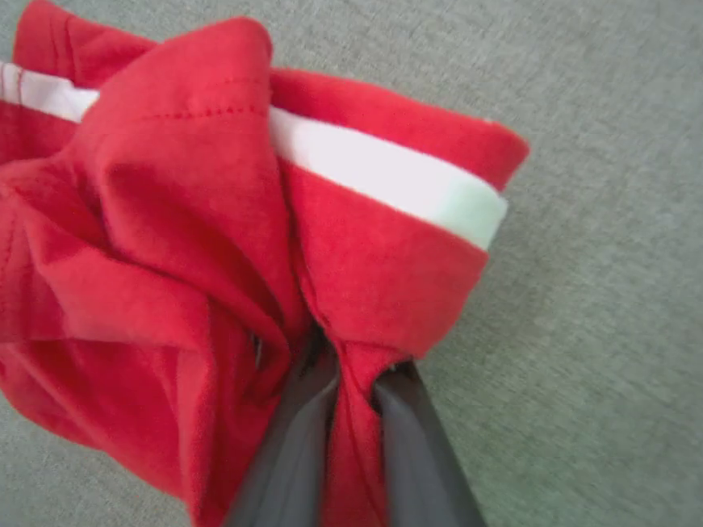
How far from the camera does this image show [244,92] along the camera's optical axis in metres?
0.077

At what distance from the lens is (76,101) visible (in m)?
0.116

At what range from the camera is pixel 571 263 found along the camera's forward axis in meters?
0.126

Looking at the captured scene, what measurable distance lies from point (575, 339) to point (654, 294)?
0.028 m

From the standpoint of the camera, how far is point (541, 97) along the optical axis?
0.459ft

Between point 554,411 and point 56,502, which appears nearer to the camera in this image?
point 554,411

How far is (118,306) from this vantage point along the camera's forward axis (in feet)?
0.258

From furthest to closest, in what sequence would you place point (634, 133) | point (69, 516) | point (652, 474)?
point (69, 516)
point (634, 133)
point (652, 474)

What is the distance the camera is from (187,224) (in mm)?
80

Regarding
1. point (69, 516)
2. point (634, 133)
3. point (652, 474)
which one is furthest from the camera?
point (69, 516)

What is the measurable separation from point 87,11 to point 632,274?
250 millimetres

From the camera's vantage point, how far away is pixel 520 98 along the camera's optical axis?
0.462ft

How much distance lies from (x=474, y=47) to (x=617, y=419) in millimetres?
135

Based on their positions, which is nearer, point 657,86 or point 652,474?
point 652,474

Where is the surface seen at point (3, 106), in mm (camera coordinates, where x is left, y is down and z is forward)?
(102, -46, 115)

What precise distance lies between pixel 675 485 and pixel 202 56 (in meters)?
0.165

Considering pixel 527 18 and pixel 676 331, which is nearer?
pixel 676 331

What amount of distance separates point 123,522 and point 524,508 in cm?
14.2

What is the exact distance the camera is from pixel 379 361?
0.078m

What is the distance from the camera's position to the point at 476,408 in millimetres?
123

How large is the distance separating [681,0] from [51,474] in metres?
0.306

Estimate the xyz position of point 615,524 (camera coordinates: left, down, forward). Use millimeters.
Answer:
(-77, 76, 111)

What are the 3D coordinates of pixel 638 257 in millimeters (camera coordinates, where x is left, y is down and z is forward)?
(-90, -2, 123)
